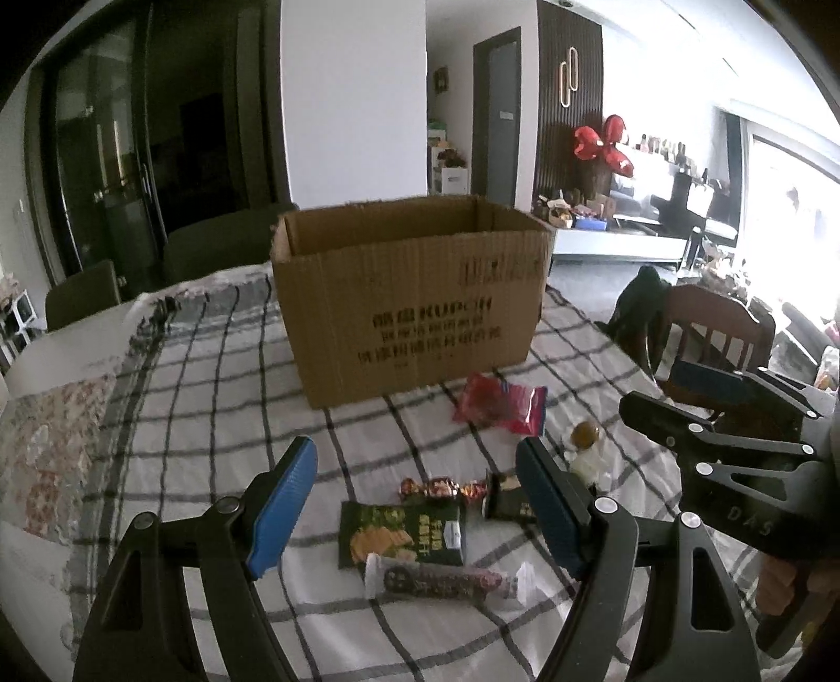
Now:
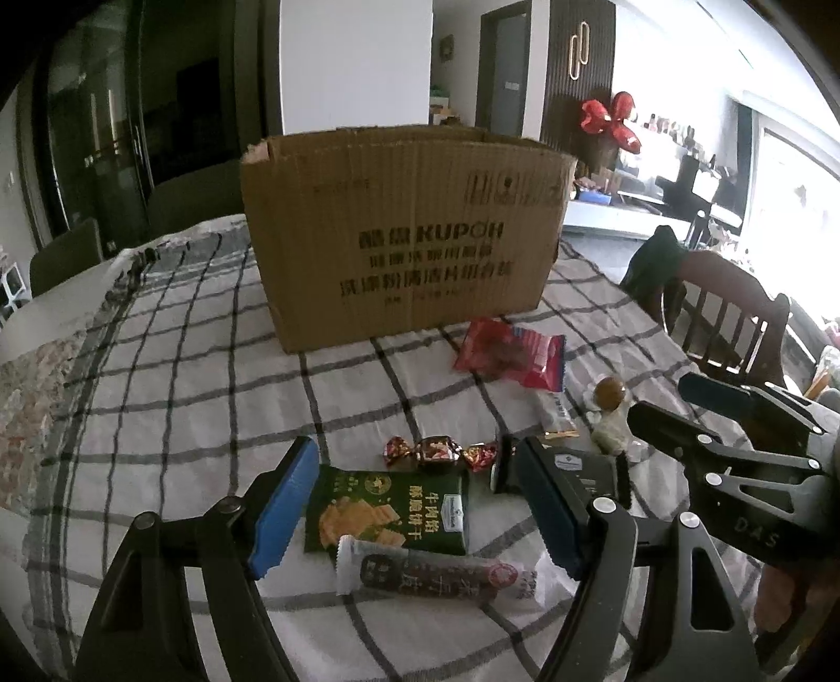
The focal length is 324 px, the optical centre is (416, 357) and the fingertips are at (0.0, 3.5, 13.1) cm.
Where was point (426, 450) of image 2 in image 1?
[431, 488]
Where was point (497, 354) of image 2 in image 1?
[488, 408]
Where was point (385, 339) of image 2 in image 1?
[396, 395]
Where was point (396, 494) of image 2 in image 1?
[409, 522]
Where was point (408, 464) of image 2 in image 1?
[417, 499]
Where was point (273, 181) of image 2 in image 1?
[301, 276]
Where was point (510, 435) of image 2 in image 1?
[498, 473]
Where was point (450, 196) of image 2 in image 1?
[446, 281]
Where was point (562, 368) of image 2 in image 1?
[543, 415]
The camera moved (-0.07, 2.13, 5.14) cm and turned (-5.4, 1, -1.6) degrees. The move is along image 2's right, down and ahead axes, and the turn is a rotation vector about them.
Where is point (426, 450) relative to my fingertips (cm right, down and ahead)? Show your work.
In image 1: (431, 488)
Lens distortion: small
Corrected for the turn = (431, 488) rotated by (5.4, -1, 1.6) degrees = (422, 454)
Parallax in x = 422 - 426 = -4 px, too small to triangulate
Estimated depth ~ 17.0 cm
Right of the camera = (x - centre x) * depth / focal length = (426 - 416) * 17.0 / 324 = 0.5 cm
Down from the camera = (y - centre y) * depth / focal length = (450 - 357) * 17.0 / 324 = 4.9 cm
From the fingertips = (right, down, depth) - fingertips = (0.5, 4.9, 17.0) - (0.0, 3.5, 13.1) = (0.5, 1.4, 3.9) cm
Between the fingers? no
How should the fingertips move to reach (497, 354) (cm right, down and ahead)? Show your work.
In image 1: (488, 408)
Lens distortion: small
Corrected for the turn = (488, 408) rotated by (5.4, -1, 1.6) degrees = (480, 379)
Parallax in y = 379 - 354 = 25 px
Pixels from centre = 379 - 357 = 22 px
Depth = (focal length * move down - pixels from centre * move ahead) / parallax = (324 * 2.13 - 22 * 5.14) / 25 = (690.12 - 113.08) / 25 = 577.04 / 25 = 23.1 cm
Right of the camera = (x - centre x) * depth / focal length = (497 - 416) * 23.1 / 324 = 5.8 cm
Down from the camera = (y - centre y) * depth / focal length = (354 - 357) * 23.1 / 324 = -0.2 cm
From the fingertips = (right, down, depth) - fingertips = (5.8, -0.2, 23.1) - (0.0, 3.5, 13.1) = (5.8, -3.7, 10.0) cm
Between the fingers? no
